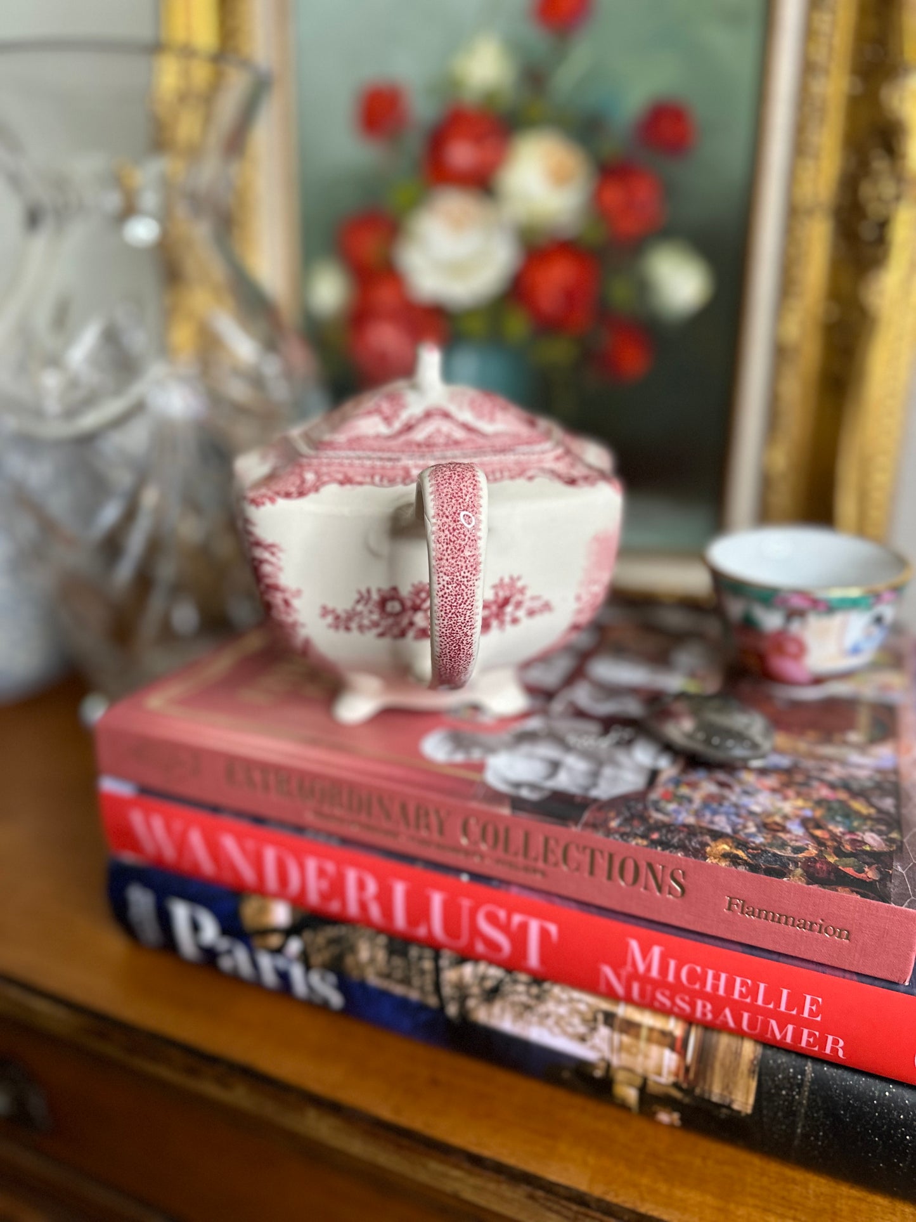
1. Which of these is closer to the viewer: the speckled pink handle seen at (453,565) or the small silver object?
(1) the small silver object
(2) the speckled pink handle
2
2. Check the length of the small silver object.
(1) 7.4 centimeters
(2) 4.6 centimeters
2
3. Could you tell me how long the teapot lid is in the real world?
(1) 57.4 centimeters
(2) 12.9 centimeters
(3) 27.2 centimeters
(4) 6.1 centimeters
2
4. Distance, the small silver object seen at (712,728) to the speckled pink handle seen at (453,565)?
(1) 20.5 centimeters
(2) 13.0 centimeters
2
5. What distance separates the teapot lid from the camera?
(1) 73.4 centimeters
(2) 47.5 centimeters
2
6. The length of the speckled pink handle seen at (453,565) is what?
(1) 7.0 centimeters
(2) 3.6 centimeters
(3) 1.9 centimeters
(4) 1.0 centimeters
1
